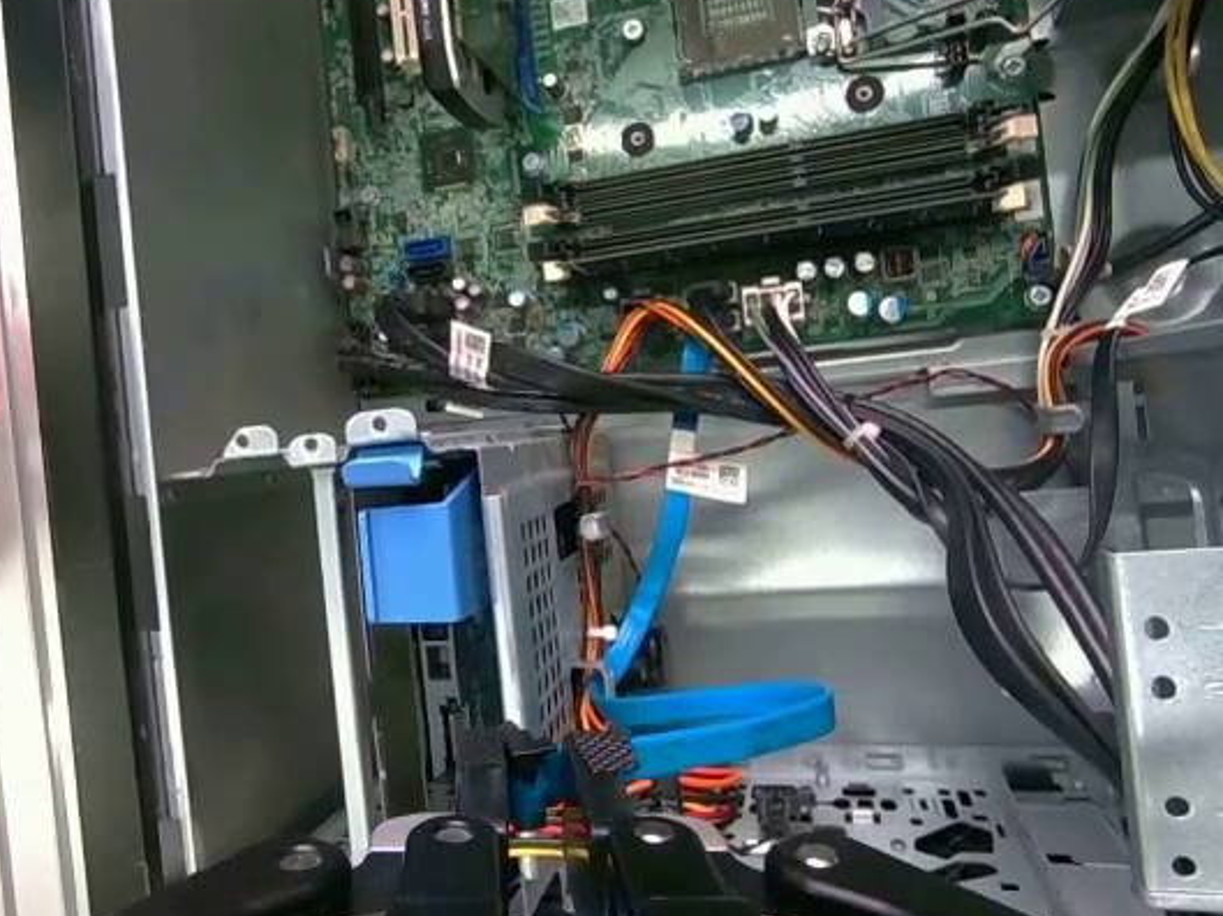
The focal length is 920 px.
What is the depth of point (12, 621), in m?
0.455
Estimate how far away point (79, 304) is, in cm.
21.4
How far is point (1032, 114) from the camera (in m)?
0.269
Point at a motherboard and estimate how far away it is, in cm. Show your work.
Location: (761, 63)
Opposite edges: (331, 109), (1036, 109)
Size in pixels = 1036 - 331 = 705 px
True size ≈ 24.7 cm
Distance from the camera = focal length × true size / size in pixels = 920 × 24.7 / 705 = 32.2 cm
